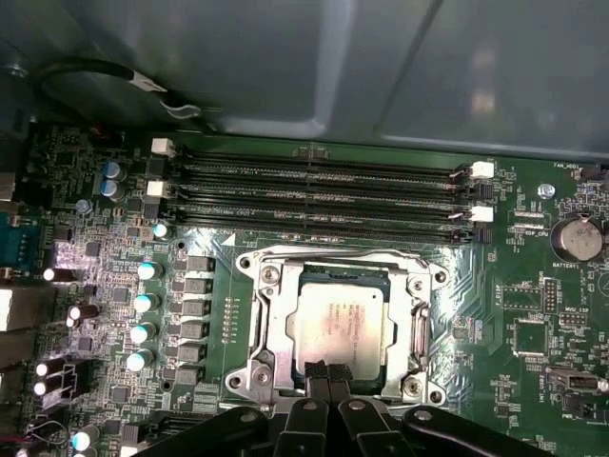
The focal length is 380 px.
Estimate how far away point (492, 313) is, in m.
0.181
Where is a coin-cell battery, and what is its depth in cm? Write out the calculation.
Position in the image: (577, 238)
Endpoints: (574, 217), (579, 262)
Span in the image = √((579 - 574)² + (262 - 217)²) = 45 px
Actual span ≈ 2.2 cm
Distance from the camera = focal length × actual span / span in the image = 380 × 2.2 / 45 = 18.6 cm
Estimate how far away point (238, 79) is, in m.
0.145
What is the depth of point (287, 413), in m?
0.109
